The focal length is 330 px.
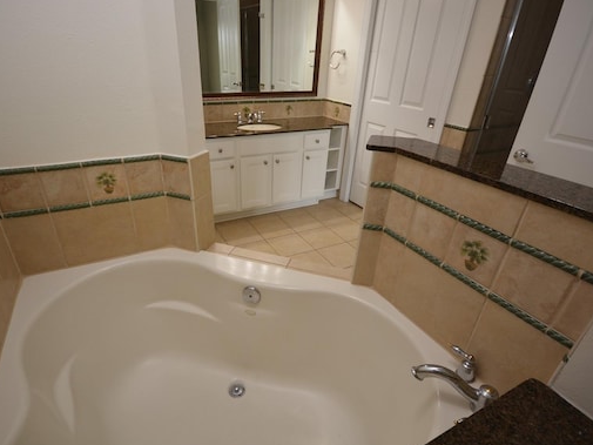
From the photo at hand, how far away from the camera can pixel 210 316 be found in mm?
1455

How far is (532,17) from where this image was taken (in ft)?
7.04

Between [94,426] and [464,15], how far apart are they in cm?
260

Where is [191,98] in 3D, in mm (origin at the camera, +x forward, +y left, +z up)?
(1250, 408, 482)

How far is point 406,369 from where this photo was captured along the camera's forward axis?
3.65 ft

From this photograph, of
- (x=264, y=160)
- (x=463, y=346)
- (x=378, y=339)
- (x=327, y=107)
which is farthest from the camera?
(x=327, y=107)

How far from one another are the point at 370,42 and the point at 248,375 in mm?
2321

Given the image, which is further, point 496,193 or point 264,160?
point 264,160

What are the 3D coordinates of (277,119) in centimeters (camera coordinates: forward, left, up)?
(290, 17, 91)

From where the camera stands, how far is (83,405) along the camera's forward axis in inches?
43.5

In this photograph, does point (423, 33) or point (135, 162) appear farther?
point (423, 33)

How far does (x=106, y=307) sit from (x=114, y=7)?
1123 mm

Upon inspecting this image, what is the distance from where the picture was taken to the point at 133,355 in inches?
55.7

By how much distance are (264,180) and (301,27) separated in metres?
1.34

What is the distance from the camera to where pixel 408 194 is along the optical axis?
1.10 meters

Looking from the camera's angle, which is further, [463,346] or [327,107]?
[327,107]

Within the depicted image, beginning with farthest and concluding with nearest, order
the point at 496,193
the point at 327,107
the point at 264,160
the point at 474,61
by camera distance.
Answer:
1. the point at 327,107
2. the point at 264,160
3. the point at 474,61
4. the point at 496,193

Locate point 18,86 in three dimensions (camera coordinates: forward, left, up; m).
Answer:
(1.02, 0.92, 0.45)

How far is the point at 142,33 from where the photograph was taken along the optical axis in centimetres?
112

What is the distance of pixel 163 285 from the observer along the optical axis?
1451 mm

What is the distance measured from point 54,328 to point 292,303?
89 centimetres

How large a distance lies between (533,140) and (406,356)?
4.12 ft

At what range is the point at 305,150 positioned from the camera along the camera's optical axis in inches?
105
